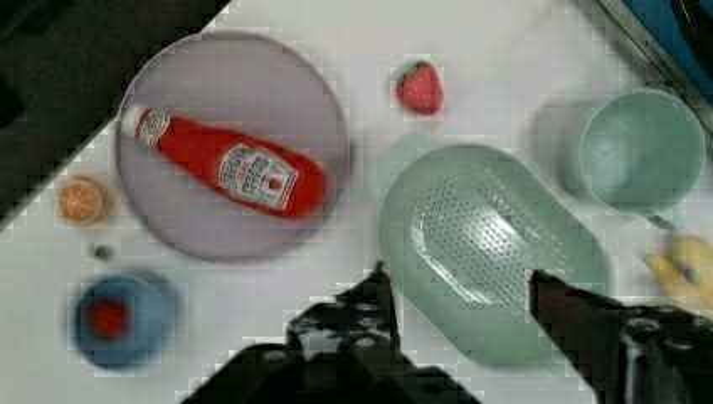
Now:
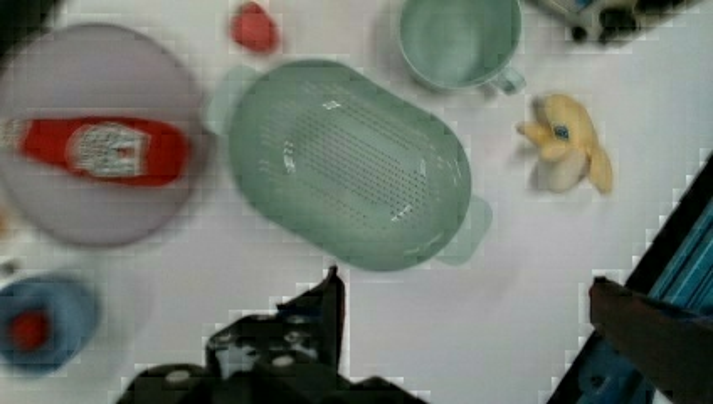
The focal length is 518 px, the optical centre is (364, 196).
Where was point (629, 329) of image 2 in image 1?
on the gripper
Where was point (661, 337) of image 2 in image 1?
on the gripper
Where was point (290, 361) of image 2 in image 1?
on the gripper
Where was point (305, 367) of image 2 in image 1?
on the gripper
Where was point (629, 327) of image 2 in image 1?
on the gripper
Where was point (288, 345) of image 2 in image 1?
on the gripper
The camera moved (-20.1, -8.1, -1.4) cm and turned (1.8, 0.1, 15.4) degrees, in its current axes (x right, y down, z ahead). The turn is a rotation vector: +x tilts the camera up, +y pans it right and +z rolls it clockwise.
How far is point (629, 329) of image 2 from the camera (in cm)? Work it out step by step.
Same point in image 1: it moves with the camera, so can't triangulate
Estimated depth ≈ 15.0 cm
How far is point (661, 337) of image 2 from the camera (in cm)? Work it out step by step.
Same point in image 1: it moves with the camera, so can't triangulate
Estimated depth ≈ 13.2 cm
